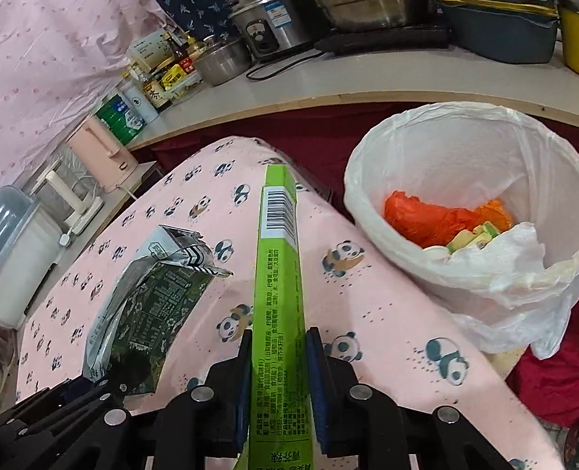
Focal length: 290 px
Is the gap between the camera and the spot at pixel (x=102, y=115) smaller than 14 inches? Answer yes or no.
No
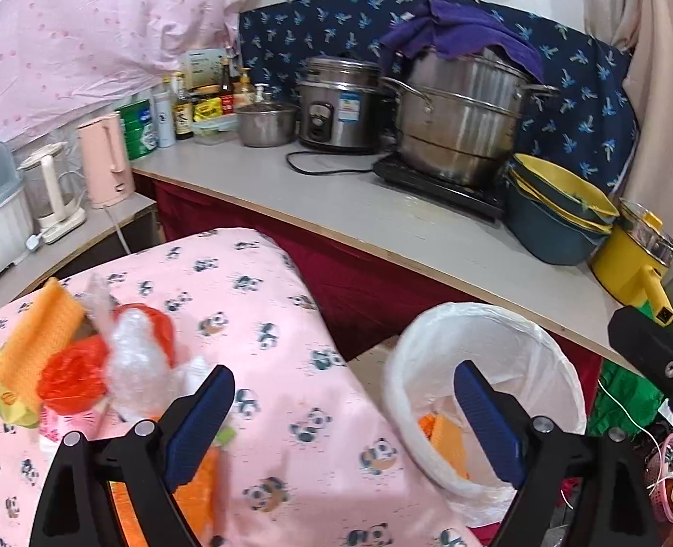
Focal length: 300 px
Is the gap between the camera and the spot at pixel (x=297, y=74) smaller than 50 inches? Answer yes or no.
Yes
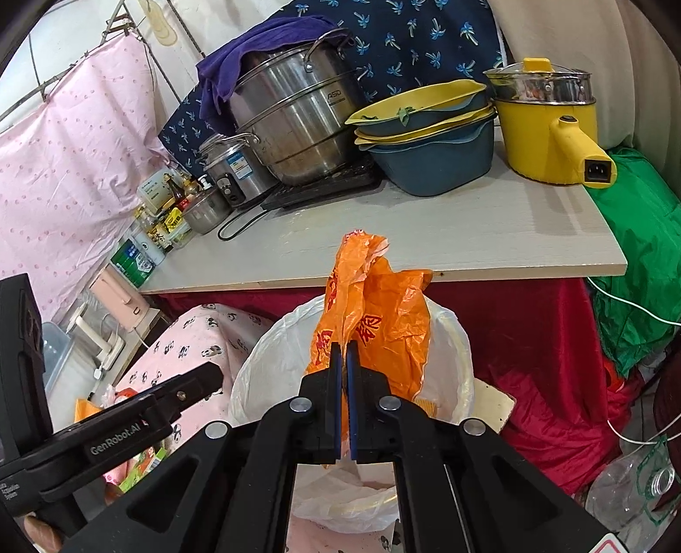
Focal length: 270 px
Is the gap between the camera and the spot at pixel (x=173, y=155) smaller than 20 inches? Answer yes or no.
No
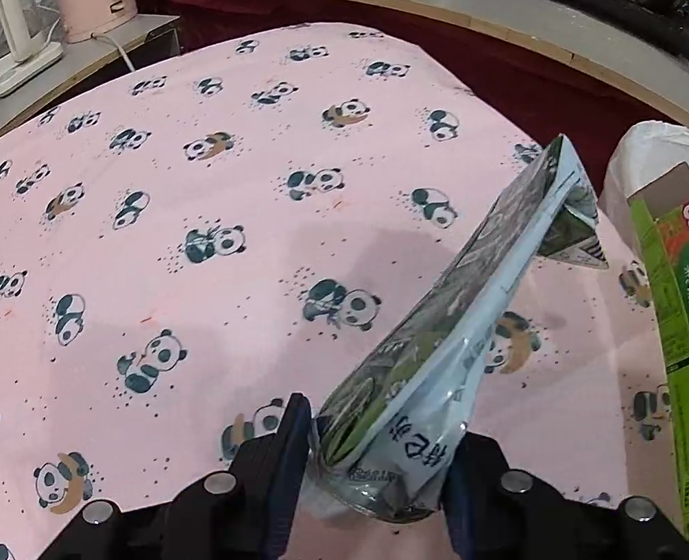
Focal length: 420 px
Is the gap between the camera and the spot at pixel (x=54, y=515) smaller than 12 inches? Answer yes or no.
Yes
